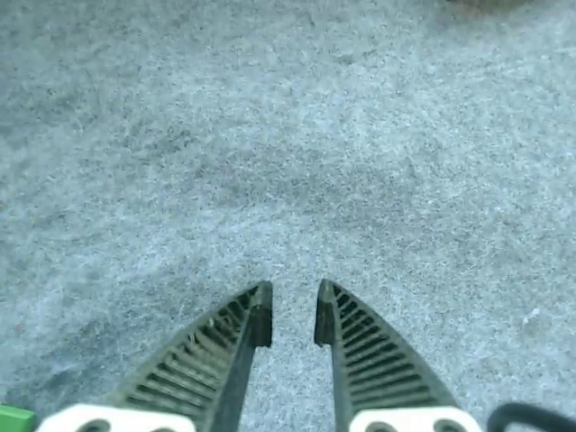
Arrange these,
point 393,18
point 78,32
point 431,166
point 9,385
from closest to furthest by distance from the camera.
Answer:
point 9,385, point 431,166, point 78,32, point 393,18

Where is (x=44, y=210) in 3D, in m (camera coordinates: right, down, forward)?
(-0.132, -0.003, 0.225)

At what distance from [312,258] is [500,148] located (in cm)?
14.3

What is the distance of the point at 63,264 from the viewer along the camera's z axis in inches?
8.44

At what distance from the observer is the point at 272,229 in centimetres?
22.9

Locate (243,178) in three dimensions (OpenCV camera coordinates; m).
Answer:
(-0.026, -0.022, 0.237)

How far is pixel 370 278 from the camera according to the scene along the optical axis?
22.5cm

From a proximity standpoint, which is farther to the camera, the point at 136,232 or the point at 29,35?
the point at 29,35

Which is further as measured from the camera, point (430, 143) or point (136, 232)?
point (430, 143)

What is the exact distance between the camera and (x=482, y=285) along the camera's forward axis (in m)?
0.227

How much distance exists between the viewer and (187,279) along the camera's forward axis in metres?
0.214

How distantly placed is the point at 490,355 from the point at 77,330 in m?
0.212

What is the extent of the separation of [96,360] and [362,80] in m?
0.225

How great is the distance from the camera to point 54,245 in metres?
0.218

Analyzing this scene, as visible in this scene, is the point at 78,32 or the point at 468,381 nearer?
the point at 468,381

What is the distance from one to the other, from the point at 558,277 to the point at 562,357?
4.4cm

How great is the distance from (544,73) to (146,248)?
29.5 centimetres

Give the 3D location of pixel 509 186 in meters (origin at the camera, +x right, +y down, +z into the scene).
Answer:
(0.136, -0.018, 0.247)

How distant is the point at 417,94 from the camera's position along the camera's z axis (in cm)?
27.0

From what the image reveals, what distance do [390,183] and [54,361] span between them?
0.646ft

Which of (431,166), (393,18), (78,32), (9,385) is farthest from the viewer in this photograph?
(393,18)

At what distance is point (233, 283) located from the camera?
0.215 m

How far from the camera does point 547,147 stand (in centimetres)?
26.1
